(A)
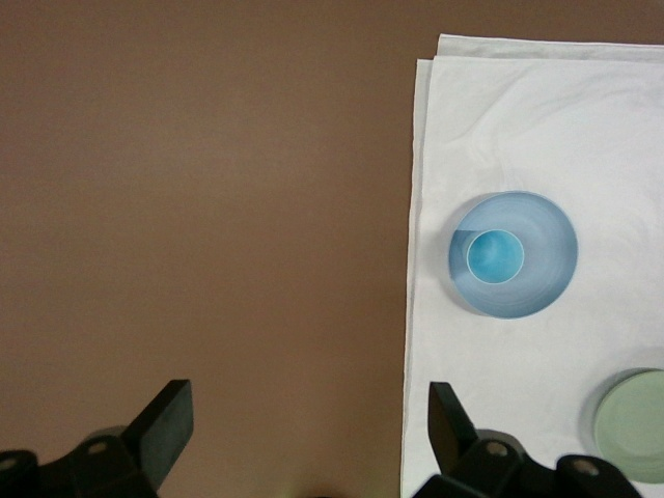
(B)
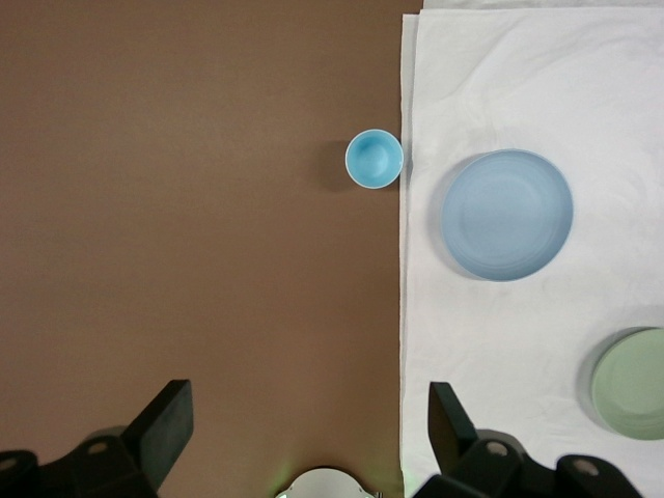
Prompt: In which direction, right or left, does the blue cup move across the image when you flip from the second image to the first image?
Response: right

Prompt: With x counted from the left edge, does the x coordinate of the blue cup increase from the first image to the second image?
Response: no

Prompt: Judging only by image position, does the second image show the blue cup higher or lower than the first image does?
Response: higher

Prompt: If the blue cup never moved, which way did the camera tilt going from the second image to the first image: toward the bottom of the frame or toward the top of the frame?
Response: toward the top of the frame

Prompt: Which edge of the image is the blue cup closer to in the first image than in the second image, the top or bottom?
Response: bottom

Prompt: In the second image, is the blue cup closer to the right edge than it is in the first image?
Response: no

